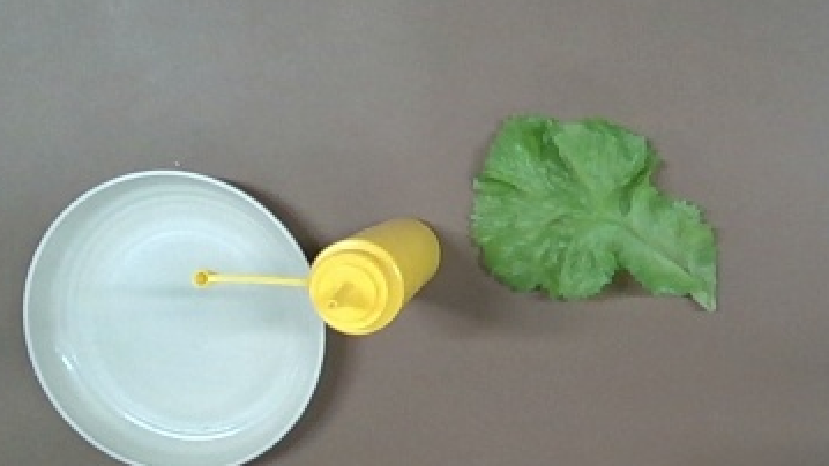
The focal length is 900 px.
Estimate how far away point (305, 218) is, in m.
0.576
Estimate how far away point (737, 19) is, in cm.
54.3
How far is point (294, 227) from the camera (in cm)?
57.7
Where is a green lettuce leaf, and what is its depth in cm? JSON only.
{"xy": [571, 208], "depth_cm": 55.3}
